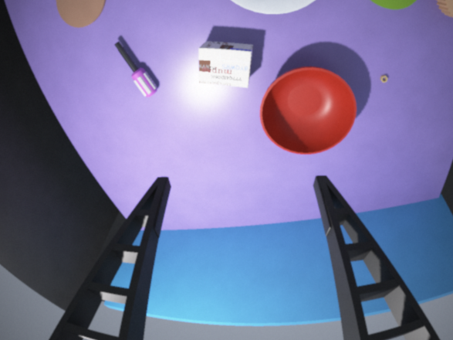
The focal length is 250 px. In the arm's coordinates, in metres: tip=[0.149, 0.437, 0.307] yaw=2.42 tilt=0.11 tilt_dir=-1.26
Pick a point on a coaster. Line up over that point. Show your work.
Coaster: at (80, 1)
Going straight down, the gripper lands at: (257, 54)
Error right in the picture ≈ -0.251 m
Error up in the picture ≈ 0.105 m
Picture right, in the arm's axes = (cos(yaw), sin(yaw)) = (cos(2.42), sin(2.42)) = (-0.751, 0.661)
Picture up, in the arm's axes = (-sin(yaw), cos(yaw)) = (-0.661, -0.751)
Move = error right × picture right + error up × picture up = -0.251 × (-0.751, 0.661) + 0.105 × (-0.661, -0.751) = (0.119, -0.245) m
Target = tip + move = (0.149, 0.437) + (0.119, -0.245) = (0.268, 0.192) m
Distance to move = √(0.119² + (-0.245)²) = 0.272 m
Lined up before moving (within 0.02 m)? 0.272 ≥ 0.02, so no
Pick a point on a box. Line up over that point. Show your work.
Box: at (224, 63)
Going straight down, the gripper lands at: (257, 54)
Error right in the picture ≈ -0.037 m
Error up in the picture ≈ -0.002 m
Picture right, in the arm's axes = (cos(yaw), sin(yaw)) = (cos(2.42), sin(2.42)) = (-0.751, 0.661)
Picture up, in the arm's axes = (-sin(yaw), cos(yaw)) = (-0.661, -0.751)
Move = error right × picture right + error up × picture up = -0.037 × (-0.751, 0.661) + (-0.002) × (-0.661, -0.751) = (0.029, -0.023) m
Target = tip + move = (0.149, 0.437) + (0.029, -0.023) = (0.178, 0.414) m
Distance to move = √(0.029² + (-0.023)²) = 0.037 m
Lined up before moving (within 0.02 m)? 0.037 ≥ 0.02, so no
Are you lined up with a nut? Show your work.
Nut: at (385, 79)
Going straight down, the gripper lands at: (257, 54)
Error right in the picture ≈ 0.182 m
Error up in the picture ≈ -0.016 m
Picture right, in the arm's axes = (cos(yaw), sin(yaw)) = (cos(2.42), sin(2.42)) = (-0.751, 0.661)
Picture up, in the arm's axes = (-sin(yaw), cos(yaw)) = (-0.661, -0.751)
Move = error right × picture right + error up × picture up = 0.182 × (-0.751, 0.661) + (-0.016) × (-0.661, -0.751) = (-0.126, 0.132) m
Target = tip + move = (0.149, 0.437) + (-0.126, 0.132) = (0.023, 0.569) m
Distance to move = √((-0.126)² + 0.132²) = 0.182 m
Lined up (within 0.02 m)? 0.182 ≥ 0.02, so no
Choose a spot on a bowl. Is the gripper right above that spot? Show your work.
Bowl: at (308, 110)
Going straight down, the gripper lands at: (257, 54)
Error right in the picture ≈ 0.074 m
Error up in the picture ≈ -0.077 m
Picture right, in the arm's axes = (cos(yaw), sin(yaw)) = (cos(2.42), sin(2.42)) = (-0.751, 0.661)
Picture up, in the arm's axes = (-sin(yaw), cos(yaw)) = (-0.661, -0.751)
Move = error right × picture right + error up × picture up = 0.074 × (-0.751, 0.661) + (-0.077) × (-0.661, -0.751) = (-0.005, 0.107) m
Target = tip + move = (0.149, 0.437) + (-0.005, 0.107) = (0.144, 0.544) m
Distance to move = √((-0.005)² + 0.107²) = 0.107 m
Lined up (within 0.02 m)? 0.107 ≥ 0.02, so no
